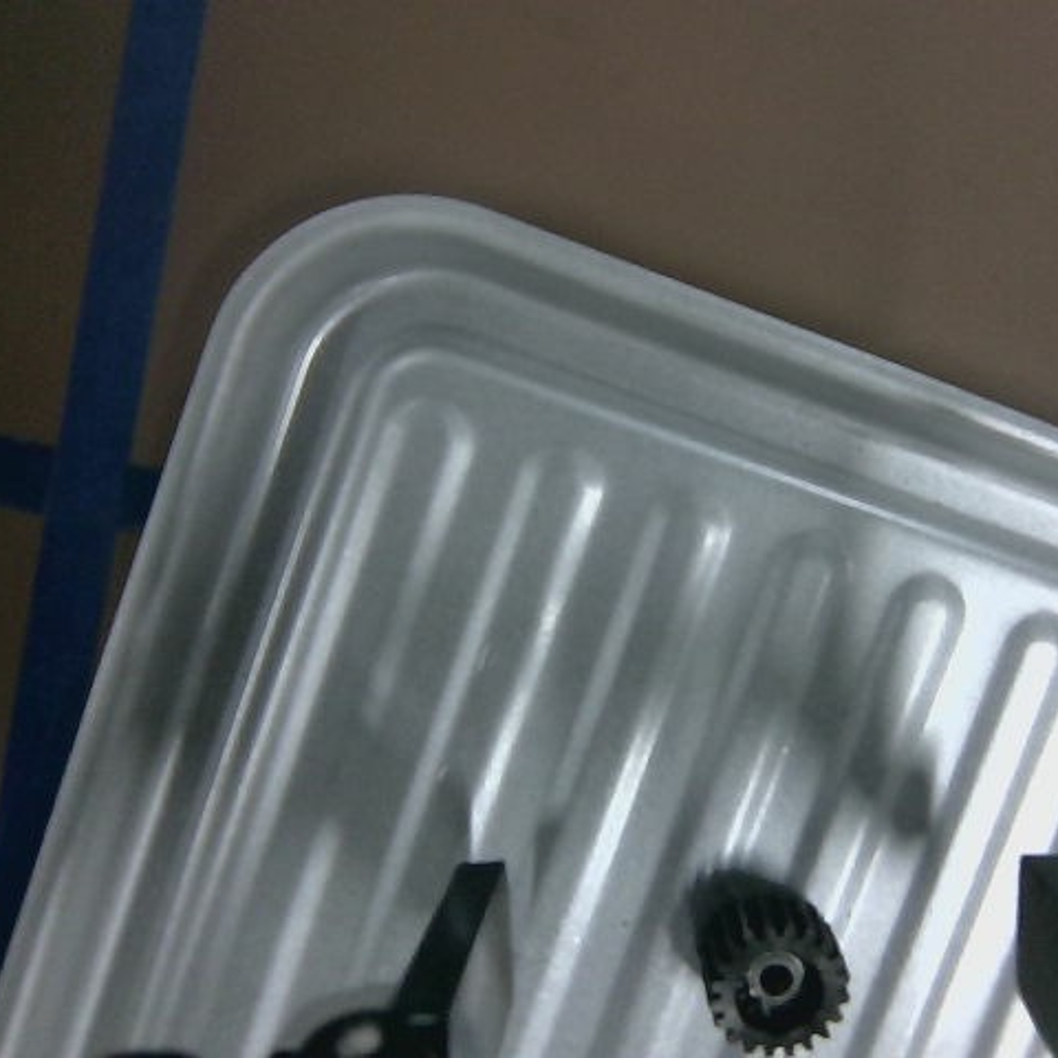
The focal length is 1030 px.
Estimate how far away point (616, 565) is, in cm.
15.6
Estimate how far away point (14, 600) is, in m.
0.148
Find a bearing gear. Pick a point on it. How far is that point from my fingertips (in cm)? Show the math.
Where the fingertips would meet: pixel (758, 898), depth ≈ 16.0 cm
Bearing gear: pixel (770, 953), depth ≈ 15.5 cm
Forward = object depth - fingertip depth = 15.5 - 16.0 = -0.5 cm
Right of the fingertips ≈ 0.1 cm
Down from the fingertips ≈ 0.6 cm
Total distance = sqrt(forward^2 + right^2 + down^2) = sqrt((-0.5)^2 + 0.1^2 + 0.6^2) = 0.8 cm
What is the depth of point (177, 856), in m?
0.151
